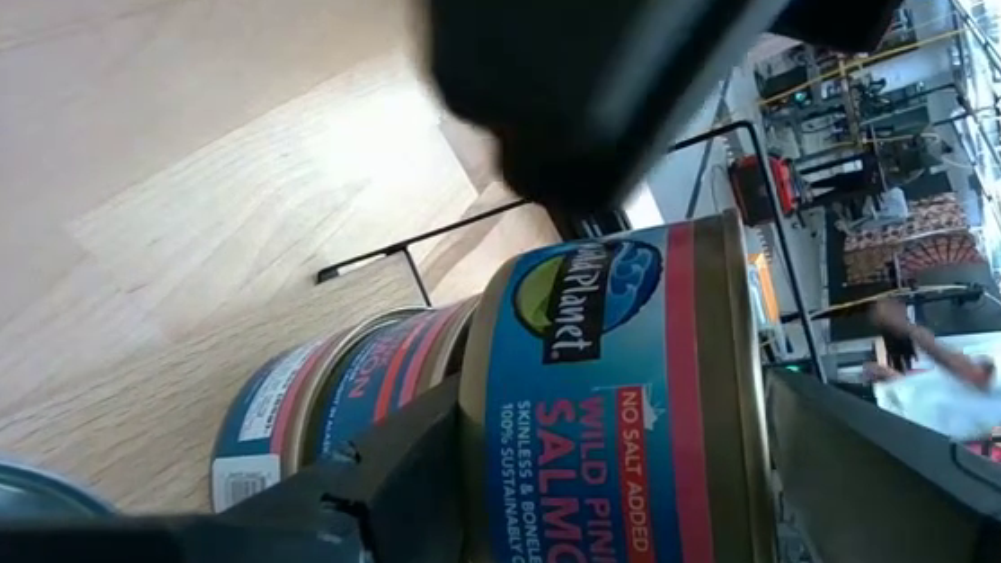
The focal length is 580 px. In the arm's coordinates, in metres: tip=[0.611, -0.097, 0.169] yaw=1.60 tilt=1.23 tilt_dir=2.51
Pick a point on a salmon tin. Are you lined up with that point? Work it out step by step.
Salmon tin: pixel (615, 432)
Spot straight below the gripper: (167, 477)
Offset right in the picture ~ -0.018 m (measured in the arm's xy plane; from this camera angle, the point appears right of the landing spot)
Offset up in the picture ~ -0.011 m (measured in the arm's xy plane; from this camera angle, the point appears above the landing spot)
Picture right, in the arm's axes = (cos(yaw), sin(yaw)) = (cos(1.60), sin(1.60)) = (-0.029, 1.000)
Picture up, in the arm's axes = (-sin(yaw), cos(yaw)) = (-1.000, -0.029)
Move = offset right * picture right + offset up * picture up = -0.018 * (-0.029, 1.000) + (-0.011) * (-1.000, -0.029) = (0.012, -0.018) m
Goal = tip + move = (0.611, -0.097) + (0.012, -0.018) = (0.623, -0.115) m
Length of the move = sqrt(0.012**2 + (-0.018)**2) = 0.022 m
Lined up (within 0.02 m)? 0.022 >= 0.02, so no
